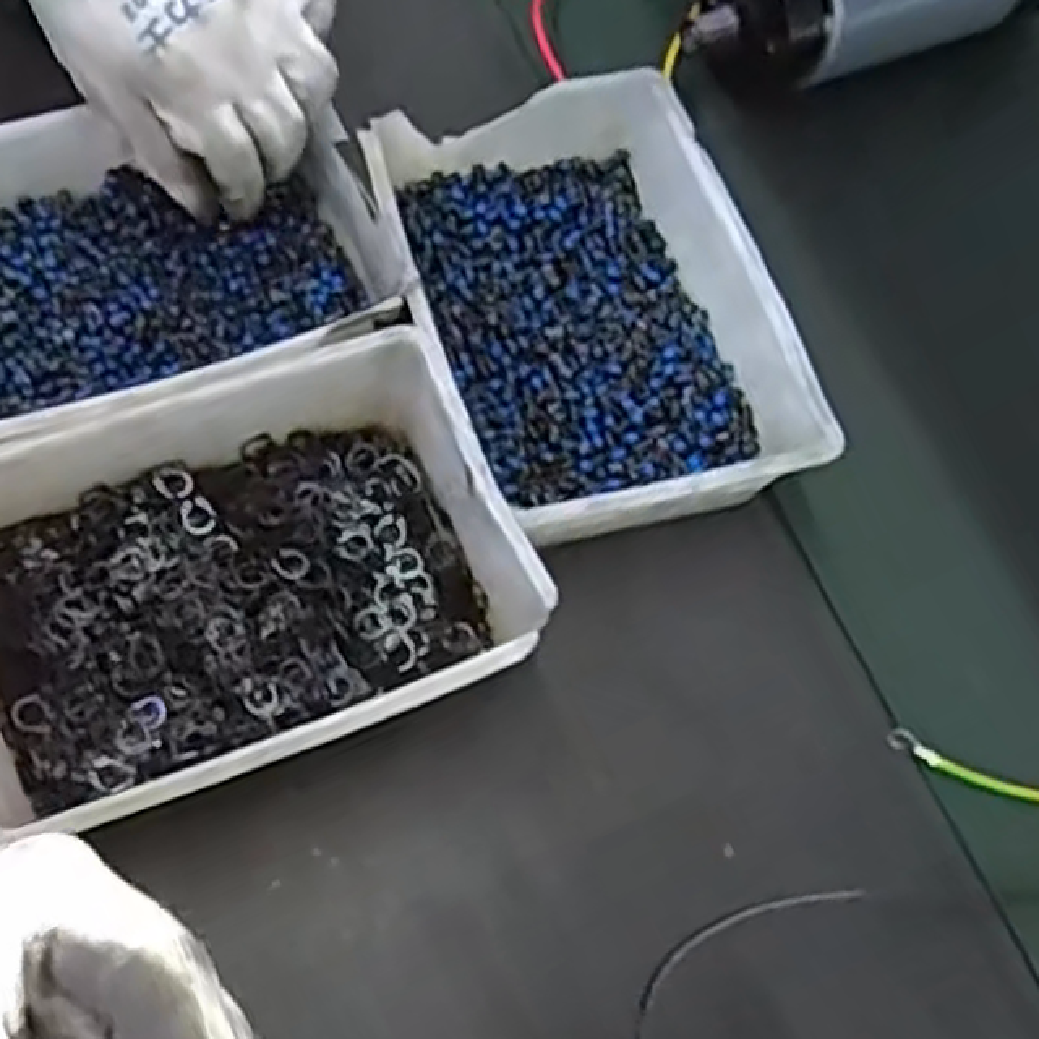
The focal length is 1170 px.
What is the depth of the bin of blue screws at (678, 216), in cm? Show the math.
Opposite edges: (533, 95), (713, 511)
True span ≈ 18.7 cm
Span in the image = √((713 − 533)² + (511 − 95)²) = 453 px
Distance = focal length × true span / span in the image = 1170 × 18.7 / 453 = 48.3 cm
